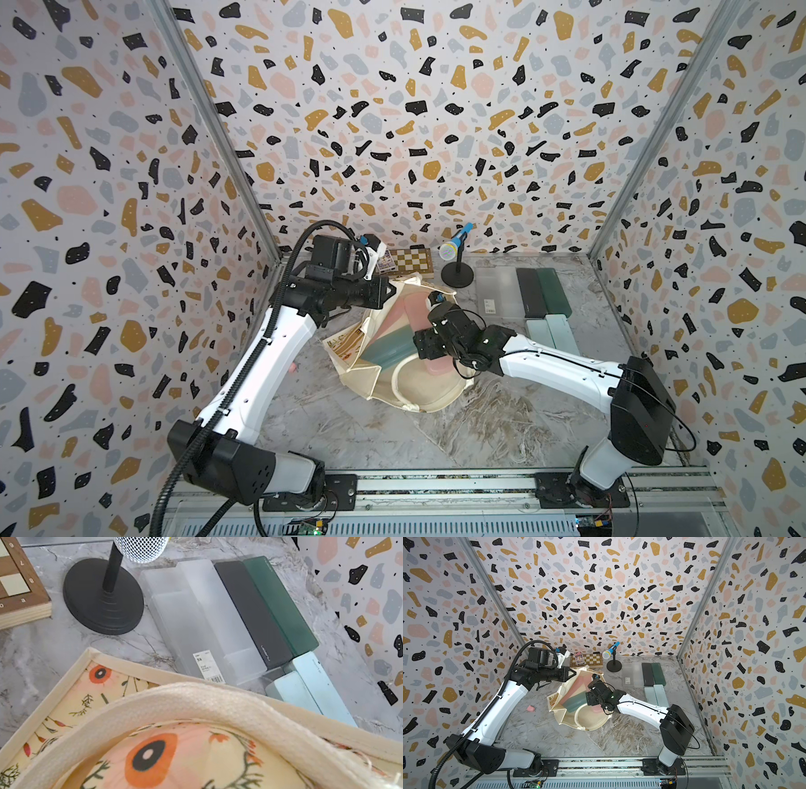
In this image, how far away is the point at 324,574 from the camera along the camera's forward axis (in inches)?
32.17

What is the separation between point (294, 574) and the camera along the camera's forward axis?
2.499 feet

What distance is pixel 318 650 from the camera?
680 mm

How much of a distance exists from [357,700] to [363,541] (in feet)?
1.015

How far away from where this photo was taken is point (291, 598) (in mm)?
717

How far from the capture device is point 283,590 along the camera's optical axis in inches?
26.01

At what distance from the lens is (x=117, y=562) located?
442mm

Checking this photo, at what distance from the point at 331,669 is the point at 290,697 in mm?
172

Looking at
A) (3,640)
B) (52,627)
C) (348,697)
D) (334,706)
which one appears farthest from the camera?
(348,697)

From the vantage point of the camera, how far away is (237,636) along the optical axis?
0.553 metres

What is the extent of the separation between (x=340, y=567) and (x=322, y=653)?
0.214m

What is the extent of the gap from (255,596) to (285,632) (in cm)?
7.9

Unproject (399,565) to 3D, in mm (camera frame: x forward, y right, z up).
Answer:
(711, 382, 166)

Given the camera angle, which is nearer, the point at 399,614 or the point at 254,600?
the point at 254,600

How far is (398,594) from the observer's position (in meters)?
0.719

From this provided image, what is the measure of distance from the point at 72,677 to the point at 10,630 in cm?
15.7

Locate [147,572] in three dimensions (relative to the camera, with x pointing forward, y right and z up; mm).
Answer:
(526, -83, 121)

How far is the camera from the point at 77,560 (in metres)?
0.508

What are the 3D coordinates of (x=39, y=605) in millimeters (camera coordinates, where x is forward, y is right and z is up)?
(412, -199, 62)

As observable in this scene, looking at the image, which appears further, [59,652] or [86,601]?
[86,601]

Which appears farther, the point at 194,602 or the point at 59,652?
the point at 194,602

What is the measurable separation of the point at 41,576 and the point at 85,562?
6.3cm

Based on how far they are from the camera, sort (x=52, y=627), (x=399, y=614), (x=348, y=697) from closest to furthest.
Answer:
(x=52, y=627) < (x=348, y=697) < (x=399, y=614)
